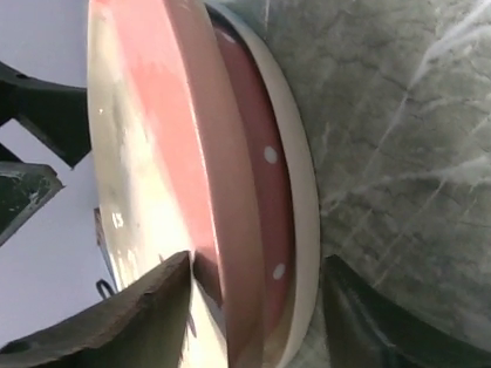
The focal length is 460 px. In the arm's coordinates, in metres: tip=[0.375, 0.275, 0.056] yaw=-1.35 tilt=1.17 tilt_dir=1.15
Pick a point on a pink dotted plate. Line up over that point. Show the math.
Pink dotted plate: pixel (268, 197)
Where the gripper would land: (355, 242)
Gap right in the picture: about -0.016 m
Gap up in the picture: about 0.016 m
Picture right, in the arm's axes = (cos(yaw), sin(yaw)) = (cos(-1.35), sin(-1.35)) = (0.219, -0.976)
Picture up, in the arm's axes = (-sin(yaw), cos(yaw)) = (0.976, 0.219)
Move = gap right * picture right + gap up * picture up = -0.016 * (0.219, -0.976) + 0.016 * (0.976, 0.219) = (0.012, 0.019) m
Target = tip + move = (0.375, 0.275) + (0.012, 0.019) = (0.387, 0.294) m
Length of the move = sqrt(0.012^2 + 0.019^2) = 0.022 m
Lined up before moving (within 0.02 m)? 0.022 >= 0.02, so no
